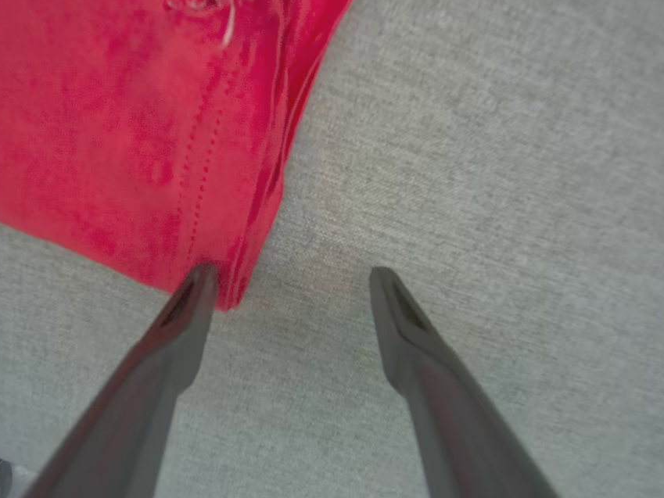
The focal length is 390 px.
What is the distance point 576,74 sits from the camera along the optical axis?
0.10m

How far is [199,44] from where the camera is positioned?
0.09 metres

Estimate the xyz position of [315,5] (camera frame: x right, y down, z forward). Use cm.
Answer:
(-0.4, -5.9, 9.1)

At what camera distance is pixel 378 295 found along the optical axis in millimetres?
101

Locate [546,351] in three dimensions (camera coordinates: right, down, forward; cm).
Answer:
(6.4, 3.1, 12.7)

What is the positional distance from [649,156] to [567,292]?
0.139 feet

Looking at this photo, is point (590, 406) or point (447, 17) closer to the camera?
point (447, 17)

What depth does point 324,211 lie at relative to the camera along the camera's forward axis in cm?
10.8

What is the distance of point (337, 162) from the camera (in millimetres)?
104

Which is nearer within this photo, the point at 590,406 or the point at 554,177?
the point at 554,177

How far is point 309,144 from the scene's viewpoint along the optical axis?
4.03 inches

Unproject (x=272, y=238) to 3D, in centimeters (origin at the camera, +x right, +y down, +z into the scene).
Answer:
(-1.7, -0.3, 10.9)

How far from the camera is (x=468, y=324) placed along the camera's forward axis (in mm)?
122

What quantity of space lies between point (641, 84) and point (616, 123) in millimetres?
11

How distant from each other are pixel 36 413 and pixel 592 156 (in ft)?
0.64

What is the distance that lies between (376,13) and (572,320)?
0.340 feet

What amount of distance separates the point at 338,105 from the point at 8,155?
3.73 inches

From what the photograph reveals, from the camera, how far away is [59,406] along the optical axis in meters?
0.12

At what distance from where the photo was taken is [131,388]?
0.07m

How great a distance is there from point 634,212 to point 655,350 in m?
0.05

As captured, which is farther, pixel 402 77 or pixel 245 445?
pixel 245 445
